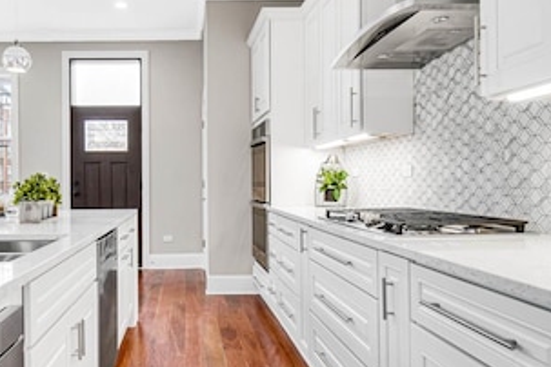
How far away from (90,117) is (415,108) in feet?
14.4

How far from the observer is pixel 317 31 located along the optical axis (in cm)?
381

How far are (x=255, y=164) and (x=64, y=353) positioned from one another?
3.20m

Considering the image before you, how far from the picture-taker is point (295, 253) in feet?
9.94

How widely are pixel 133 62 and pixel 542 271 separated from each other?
18.7 feet

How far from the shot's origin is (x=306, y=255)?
2797mm

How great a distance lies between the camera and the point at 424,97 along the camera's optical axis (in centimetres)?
286

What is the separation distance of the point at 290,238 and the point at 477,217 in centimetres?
122

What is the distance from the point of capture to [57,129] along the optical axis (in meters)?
5.73

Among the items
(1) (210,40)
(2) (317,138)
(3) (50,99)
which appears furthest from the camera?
(3) (50,99)

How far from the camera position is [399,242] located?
162cm

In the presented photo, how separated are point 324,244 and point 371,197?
123cm

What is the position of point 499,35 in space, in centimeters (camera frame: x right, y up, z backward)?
(71, 49, -169)

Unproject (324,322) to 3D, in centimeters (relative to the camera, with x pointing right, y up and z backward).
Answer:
(22, -70, -242)

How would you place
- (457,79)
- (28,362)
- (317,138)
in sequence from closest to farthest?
(28,362) → (457,79) → (317,138)

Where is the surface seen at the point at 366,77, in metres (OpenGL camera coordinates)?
(0.52, 0.66, -3.02)

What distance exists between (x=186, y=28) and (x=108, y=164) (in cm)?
203

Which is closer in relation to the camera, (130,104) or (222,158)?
(222,158)

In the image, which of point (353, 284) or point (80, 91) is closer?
point (353, 284)

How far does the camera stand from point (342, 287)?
2148 mm

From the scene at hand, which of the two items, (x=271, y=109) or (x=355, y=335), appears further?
(x=271, y=109)

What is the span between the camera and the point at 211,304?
4.21 metres

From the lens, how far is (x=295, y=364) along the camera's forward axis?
291 centimetres
